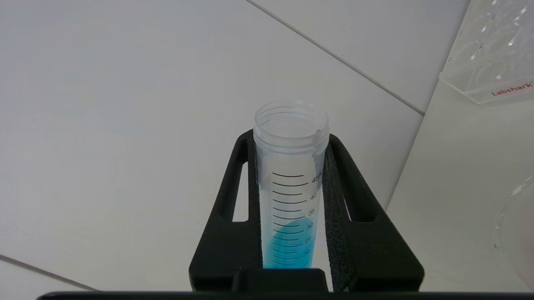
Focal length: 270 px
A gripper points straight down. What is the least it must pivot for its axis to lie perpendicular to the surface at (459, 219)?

0 degrees

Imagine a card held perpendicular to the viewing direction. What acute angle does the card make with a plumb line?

10 degrees

